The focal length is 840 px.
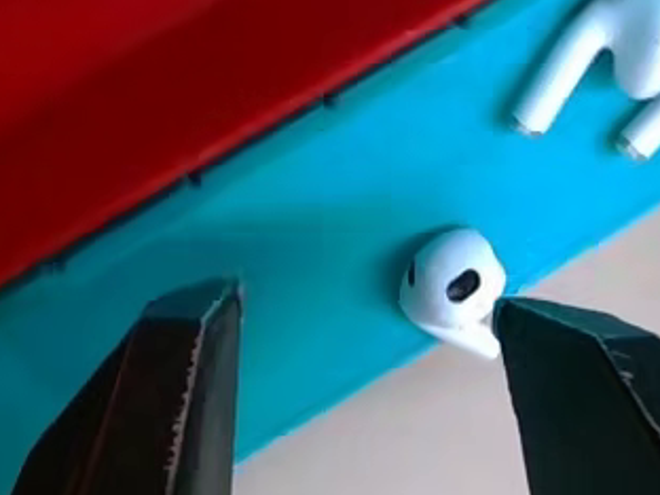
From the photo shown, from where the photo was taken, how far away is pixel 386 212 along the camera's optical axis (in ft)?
0.42

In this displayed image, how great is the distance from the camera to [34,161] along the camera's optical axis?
3.77 inches

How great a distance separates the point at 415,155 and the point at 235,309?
3.9 centimetres

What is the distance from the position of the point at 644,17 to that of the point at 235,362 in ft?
0.24

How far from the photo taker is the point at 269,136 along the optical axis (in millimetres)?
90

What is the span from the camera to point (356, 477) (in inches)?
6.29

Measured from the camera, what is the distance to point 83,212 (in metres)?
0.09

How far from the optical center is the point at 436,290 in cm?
13.1

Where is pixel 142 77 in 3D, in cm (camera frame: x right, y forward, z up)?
(-2.3, 10.0, 2.0)

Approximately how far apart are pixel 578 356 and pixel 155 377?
0.04 m

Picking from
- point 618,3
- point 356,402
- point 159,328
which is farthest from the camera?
point 356,402

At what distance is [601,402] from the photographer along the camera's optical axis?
3.12 inches

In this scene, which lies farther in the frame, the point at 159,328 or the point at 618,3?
the point at 618,3

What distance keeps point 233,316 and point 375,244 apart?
36 millimetres

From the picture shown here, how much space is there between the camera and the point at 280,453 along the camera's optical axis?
14.8 cm

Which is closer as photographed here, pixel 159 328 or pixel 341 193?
pixel 159 328

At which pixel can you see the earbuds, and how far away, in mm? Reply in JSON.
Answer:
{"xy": [453, 282], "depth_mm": 133}

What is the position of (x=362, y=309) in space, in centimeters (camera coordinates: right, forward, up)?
(0.5, 13.7, -1.0)
